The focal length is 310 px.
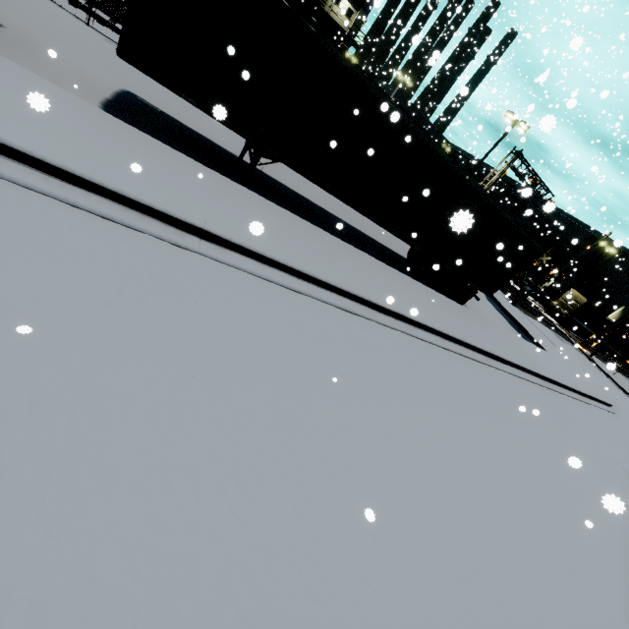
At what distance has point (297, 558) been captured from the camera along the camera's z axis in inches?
108

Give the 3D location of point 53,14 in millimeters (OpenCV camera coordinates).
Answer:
(-7474, -8600, 9008)

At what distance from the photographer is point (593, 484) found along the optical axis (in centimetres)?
827

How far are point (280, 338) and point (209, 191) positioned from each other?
12.0 feet

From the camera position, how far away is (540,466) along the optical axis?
7086 mm

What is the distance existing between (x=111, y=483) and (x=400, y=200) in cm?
1029

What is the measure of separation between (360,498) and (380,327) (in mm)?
4224

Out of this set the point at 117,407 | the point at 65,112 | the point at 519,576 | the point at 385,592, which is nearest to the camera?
the point at 117,407

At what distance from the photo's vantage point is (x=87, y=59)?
893 centimetres

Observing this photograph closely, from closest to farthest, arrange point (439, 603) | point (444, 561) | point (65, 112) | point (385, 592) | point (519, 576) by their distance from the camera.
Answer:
point (385, 592) → point (439, 603) → point (444, 561) → point (519, 576) → point (65, 112)

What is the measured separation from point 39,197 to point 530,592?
8.08 meters

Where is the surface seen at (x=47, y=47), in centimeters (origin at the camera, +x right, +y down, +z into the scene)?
(-666, -666, 785)

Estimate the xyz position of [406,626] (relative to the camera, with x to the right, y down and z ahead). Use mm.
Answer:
(841, 2856, 2879)

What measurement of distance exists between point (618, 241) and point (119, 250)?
10.3 m

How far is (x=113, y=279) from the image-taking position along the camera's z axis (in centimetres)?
369

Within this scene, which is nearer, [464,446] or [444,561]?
[444,561]

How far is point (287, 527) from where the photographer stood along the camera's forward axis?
2873 mm

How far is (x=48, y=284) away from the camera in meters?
3.17

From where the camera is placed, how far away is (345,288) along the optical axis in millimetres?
6887

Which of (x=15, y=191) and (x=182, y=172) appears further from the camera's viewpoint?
(x=182, y=172)

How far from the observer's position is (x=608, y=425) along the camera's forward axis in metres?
15.0

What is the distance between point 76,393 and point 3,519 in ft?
3.03

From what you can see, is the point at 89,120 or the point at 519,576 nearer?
the point at 519,576
